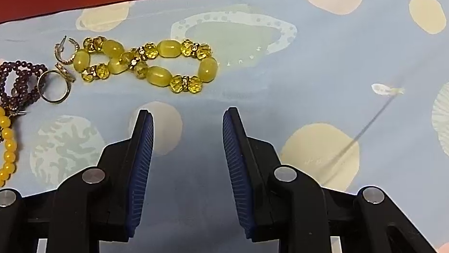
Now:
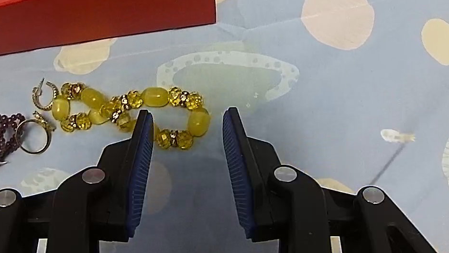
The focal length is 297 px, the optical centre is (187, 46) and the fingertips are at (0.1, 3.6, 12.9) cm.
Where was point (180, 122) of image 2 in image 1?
[191, 70]
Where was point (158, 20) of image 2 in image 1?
out of view
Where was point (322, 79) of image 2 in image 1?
[318, 38]
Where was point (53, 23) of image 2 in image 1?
out of view
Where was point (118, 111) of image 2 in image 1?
[136, 59]
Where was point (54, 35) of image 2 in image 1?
out of view
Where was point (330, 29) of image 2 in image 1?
out of view
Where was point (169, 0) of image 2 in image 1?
out of view
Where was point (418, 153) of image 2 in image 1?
[407, 106]
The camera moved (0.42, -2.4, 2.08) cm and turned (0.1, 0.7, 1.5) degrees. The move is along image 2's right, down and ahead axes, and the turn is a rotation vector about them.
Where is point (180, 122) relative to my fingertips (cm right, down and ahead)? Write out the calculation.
Same point in image 1: (191, 70)
Lens distortion: small
Without the rotation = (191, 70) rotated by (-0.1, -0.7, -1.5) degrees = (188, 70)
Parallax in y = 70 − 122 = -52 px
Pixels from centre = 70 − 46 = 24 px
Depth = (focal length × move down − pixels from centre × move ahead) / parallax = (297 × (-2.4) − 24 × 2.08) / (-52) = (-712.8 − 49.92) / (-52) = -762.72 / (-52) = 14.7 cm
Right of the camera = (x − centre x) × depth / focal length = (180 − 187) × 14.7 / 297 = -0.3 cm
Down from the camera = (y − centre y) × depth / focal length = (122 − 46) × 14.7 / 297 = 3.8 cm
Offset = (right, down, depth) − fingertips = (-0.3, 3.8, 14.7) − (0.1, 3.6, 12.9) = (-0.4, 0.2, 1.8) cm
Is that point where the fingertips would close? no
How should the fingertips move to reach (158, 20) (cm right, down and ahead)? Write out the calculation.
Same point in image 1: out of view, so can't triangulate
Depth ≈ 16.1 cm
Right of the camera = (x − centre x) × depth / focal length = (158 − 187) × 16.1 / 297 = -1.6 cm
Down from the camera = (y − centre y) × depth / focal length = (20 − 46) × 16.1 / 297 = -1.4 cm
Offset = (right, down, depth) − fingertips = (-1.6, -1.4, 16.1) − (0.1, 3.6, 12.9) = (-1.7, -5.0, 3.2) cm
Is that point where the fingertips would close? no
